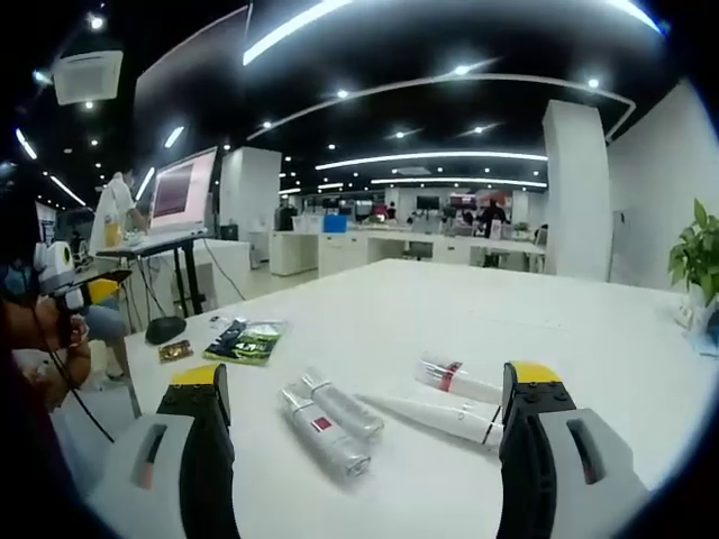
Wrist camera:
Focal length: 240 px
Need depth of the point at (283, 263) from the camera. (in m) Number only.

3.576

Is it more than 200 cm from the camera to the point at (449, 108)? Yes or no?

Yes

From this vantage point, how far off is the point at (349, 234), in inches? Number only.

115.4

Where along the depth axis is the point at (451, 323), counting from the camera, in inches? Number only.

17.6

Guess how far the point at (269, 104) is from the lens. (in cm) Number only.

282.2

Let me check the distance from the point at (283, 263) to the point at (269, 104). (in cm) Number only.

253.8

